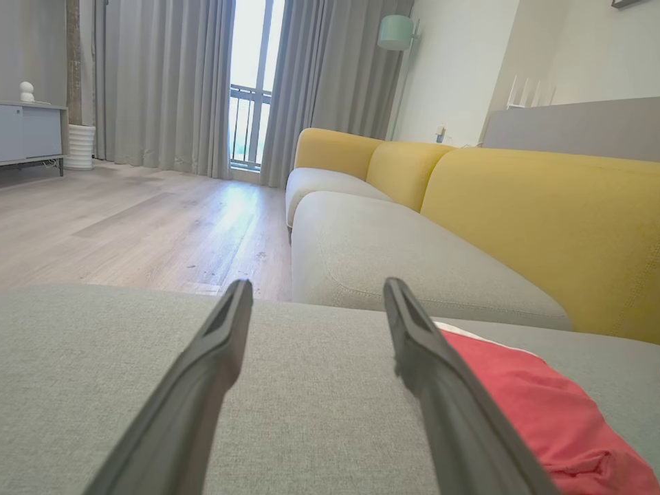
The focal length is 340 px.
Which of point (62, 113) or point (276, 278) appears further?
point (62, 113)

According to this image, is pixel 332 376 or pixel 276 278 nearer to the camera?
pixel 332 376

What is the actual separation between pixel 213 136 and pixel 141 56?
3.165ft

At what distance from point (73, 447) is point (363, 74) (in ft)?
12.560

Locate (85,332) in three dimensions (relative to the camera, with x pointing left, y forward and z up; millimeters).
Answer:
(233, 303, -81)

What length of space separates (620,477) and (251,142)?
3.867 meters

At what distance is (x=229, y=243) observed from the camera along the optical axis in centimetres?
170.5

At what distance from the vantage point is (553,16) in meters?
1.699

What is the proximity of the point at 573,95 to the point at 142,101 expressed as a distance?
351.8 centimetres

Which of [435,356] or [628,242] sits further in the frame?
[628,242]

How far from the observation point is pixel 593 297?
0.731m

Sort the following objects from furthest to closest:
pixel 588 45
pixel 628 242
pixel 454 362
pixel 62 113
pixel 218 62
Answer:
1. pixel 218 62
2. pixel 62 113
3. pixel 588 45
4. pixel 628 242
5. pixel 454 362

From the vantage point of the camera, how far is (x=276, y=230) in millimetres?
2086

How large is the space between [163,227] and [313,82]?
242.0 centimetres

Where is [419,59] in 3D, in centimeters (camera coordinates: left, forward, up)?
(-77.7, 300.2, 163.8)

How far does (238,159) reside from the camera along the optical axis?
3.732m

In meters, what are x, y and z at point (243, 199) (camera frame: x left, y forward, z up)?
(0.723, 2.782, 0.403)

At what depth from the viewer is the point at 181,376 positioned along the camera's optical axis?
2.60 inches

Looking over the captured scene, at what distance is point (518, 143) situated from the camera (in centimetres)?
156.0

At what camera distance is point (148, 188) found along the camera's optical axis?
100.29 inches

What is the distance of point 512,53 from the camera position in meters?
1.737

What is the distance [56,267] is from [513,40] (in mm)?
2265

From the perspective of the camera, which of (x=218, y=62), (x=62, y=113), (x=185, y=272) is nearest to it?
(x=185, y=272)
